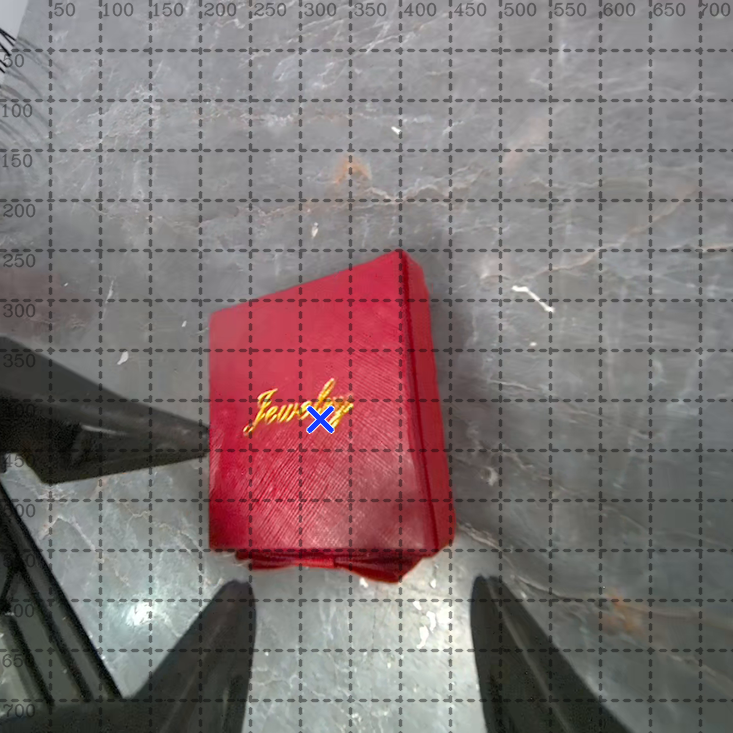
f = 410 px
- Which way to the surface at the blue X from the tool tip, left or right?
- left
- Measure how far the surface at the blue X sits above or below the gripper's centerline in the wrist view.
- 0.015 m up
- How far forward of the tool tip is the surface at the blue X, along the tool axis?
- 0.047 m
